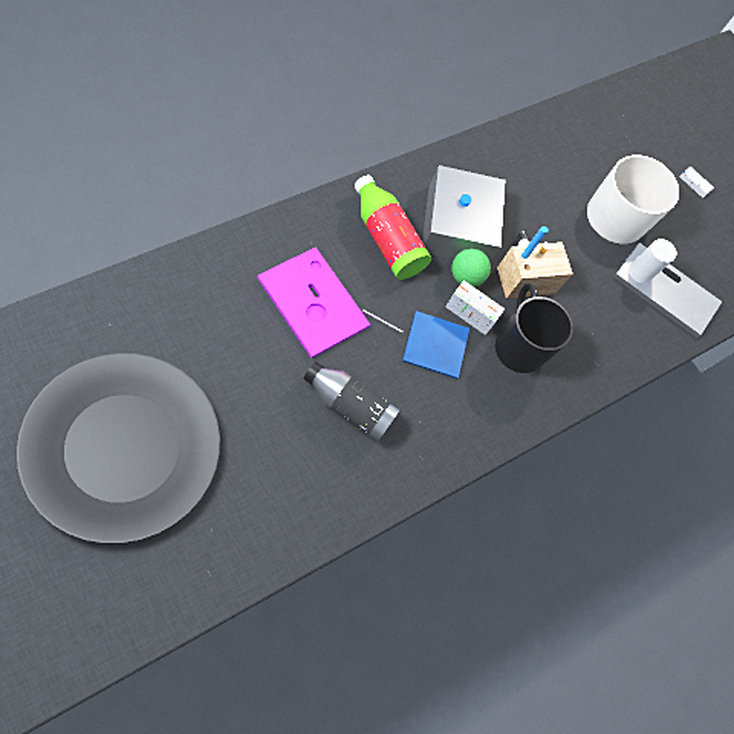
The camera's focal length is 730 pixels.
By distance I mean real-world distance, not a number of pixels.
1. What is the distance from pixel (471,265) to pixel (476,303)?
approx. 58 mm
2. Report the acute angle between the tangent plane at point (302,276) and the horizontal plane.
approx. 1°
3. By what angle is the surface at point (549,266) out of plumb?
approx. 89°
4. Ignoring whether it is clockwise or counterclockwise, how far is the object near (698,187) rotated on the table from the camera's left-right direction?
approx. 48°
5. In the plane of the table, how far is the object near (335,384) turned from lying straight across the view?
approx. 33°
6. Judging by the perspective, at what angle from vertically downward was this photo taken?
approx. 25°
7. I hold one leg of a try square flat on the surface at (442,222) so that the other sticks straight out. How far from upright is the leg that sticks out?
approx. 0°
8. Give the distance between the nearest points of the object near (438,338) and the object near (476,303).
approx. 9 mm
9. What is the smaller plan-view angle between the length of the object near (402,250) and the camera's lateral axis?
approx. 62°
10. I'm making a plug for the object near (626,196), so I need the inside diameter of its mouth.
approx. 101 mm
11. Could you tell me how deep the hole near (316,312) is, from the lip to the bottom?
approx. 7 mm
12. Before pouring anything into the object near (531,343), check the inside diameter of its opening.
approx. 75 mm
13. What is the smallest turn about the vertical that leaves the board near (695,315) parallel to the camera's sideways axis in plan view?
approx. 38°
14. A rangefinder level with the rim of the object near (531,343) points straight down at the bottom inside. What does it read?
approx. 86 mm
